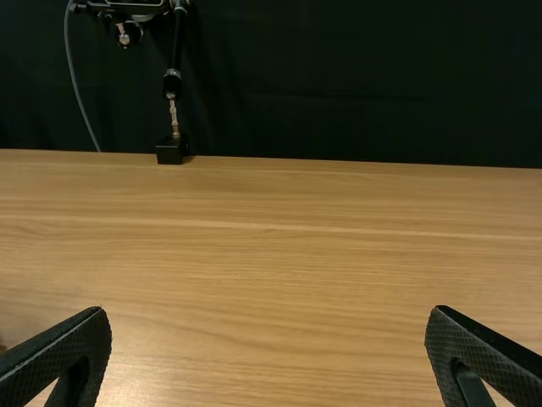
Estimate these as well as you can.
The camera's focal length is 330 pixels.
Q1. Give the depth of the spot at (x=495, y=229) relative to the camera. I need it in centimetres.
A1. Around 42.1 cm.

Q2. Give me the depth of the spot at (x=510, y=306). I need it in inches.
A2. The camera is 12.1 in from the spot at (x=510, y=306).

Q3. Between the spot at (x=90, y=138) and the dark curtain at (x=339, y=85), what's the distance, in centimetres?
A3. ~55.2 cm

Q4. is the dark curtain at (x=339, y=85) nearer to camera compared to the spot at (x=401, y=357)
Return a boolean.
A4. false

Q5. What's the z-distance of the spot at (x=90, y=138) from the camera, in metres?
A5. Estimated at 0.734 m.

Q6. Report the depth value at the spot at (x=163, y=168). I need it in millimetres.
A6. Around 581 mm.

